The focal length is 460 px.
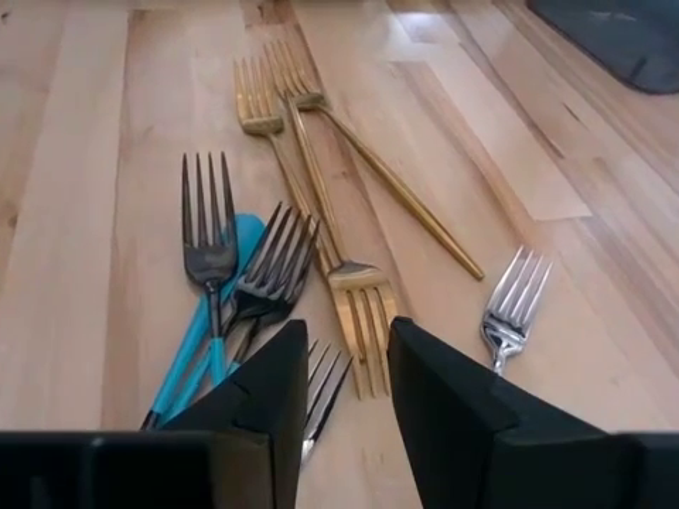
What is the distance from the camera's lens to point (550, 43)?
42.5 centimetres

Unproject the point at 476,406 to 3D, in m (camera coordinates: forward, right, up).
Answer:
(0.067, 0.019, -0.022)

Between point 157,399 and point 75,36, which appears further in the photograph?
point 75,36

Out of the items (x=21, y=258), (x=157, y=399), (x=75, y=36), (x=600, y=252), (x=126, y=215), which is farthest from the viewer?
(x=75, y=36)

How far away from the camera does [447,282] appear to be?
0.767 ft

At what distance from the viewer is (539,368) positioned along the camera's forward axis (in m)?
0.21

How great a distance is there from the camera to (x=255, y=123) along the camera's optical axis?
28.5 centimetres

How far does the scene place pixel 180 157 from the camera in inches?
10.29

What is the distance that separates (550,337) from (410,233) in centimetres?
8.4

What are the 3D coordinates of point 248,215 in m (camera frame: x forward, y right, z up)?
(0.237, -0.048, 0.020)

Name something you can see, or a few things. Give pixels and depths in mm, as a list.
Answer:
- silver fork (509, 311): 228 mm

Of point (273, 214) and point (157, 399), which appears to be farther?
point (273, 214)

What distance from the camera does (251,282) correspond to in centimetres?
20.9

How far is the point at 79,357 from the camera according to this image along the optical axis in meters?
0.18

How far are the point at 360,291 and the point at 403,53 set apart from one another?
255 mm

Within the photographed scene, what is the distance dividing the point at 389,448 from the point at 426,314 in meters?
0.07

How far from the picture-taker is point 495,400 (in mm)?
69

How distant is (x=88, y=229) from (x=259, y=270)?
0.292 feet
